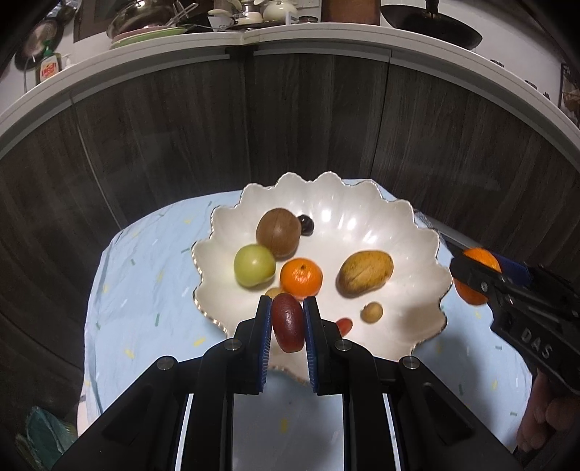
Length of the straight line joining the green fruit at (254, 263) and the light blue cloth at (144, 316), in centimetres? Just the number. 15.7
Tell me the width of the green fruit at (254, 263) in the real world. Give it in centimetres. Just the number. 4.5
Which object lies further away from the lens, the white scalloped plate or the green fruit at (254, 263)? white scalloped plate
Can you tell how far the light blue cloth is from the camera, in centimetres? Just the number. 22.3
